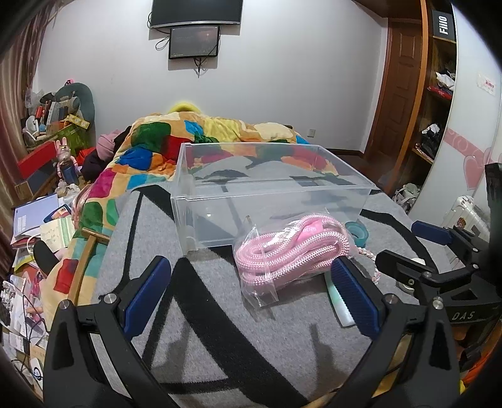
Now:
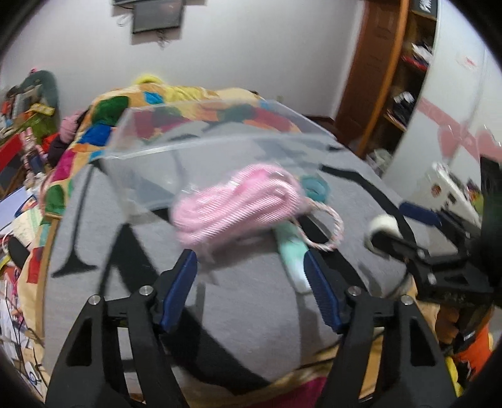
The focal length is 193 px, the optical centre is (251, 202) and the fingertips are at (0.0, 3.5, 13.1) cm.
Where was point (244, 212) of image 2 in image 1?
[305, 258]
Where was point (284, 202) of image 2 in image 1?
[337, 250]
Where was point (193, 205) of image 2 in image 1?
[258, 250]
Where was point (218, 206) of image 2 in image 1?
[282, 252]
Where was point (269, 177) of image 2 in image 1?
[324, 227]
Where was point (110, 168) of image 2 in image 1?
[176, 207]
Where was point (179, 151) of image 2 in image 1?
[241, 197]
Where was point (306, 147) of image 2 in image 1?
[349, 192]
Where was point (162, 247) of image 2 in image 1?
[222, 283]
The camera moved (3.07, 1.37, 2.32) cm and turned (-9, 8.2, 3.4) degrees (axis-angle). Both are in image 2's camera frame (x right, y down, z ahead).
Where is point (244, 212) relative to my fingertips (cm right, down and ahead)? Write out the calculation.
Same point in image 1: (305, 258)
Lens distortion: too large to triangulate
Depth by eye ~ 14.2 cm
Right of the camera = (x - centre x) * depth / focal length = (244 - 251) * 14.2 / 193 = -0.5 cm
Down from the camera = (y - centre y) * depth / focal length = (212 - 202) * 14.2 / 193 = 0.7 cm
From the fingertips = (right, down, depth) - fingertips = (-0.5, 0.7, 14.2) - (0.0, 3.5, 13.1) = (-0.5, -2.8, 1.1) cm
Would the fingertips close on that exact spot? no
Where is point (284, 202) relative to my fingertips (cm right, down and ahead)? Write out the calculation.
Same point in image 1: (337, 250)
Lens distortion: too large to triangulate
Depth by eye ~ 15.0 cm
Right of the camera = (x - centre x) * depth / focal length = (284 - 251) * 15.0 / 193 = 2.6 cm
Down from the camera = (y - centre y) * depth / focal length = (202 - 202) * 15.0 / 193 = 0.0 cm
From the fingertips = (right, down, depth) - fingertips = (2.6, 0.0, 15.0) - (0.0, 3.5, 13.1) = (2.6, -3.5, 1.9) cm
Would the fingertips close on that exact spot? no
